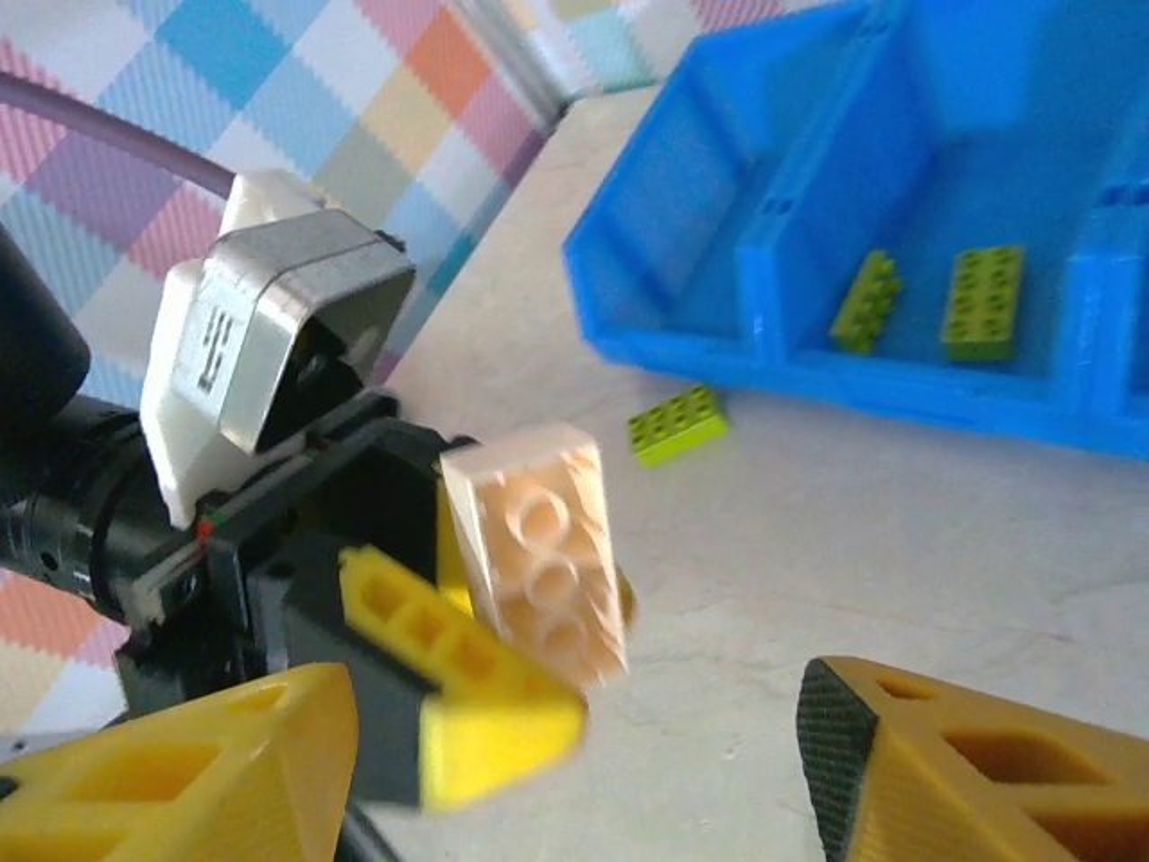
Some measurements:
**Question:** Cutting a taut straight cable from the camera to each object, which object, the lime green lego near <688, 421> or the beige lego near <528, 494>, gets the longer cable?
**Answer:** the lime green lego

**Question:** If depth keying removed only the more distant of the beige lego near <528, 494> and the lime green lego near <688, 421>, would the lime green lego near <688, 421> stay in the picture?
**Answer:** no

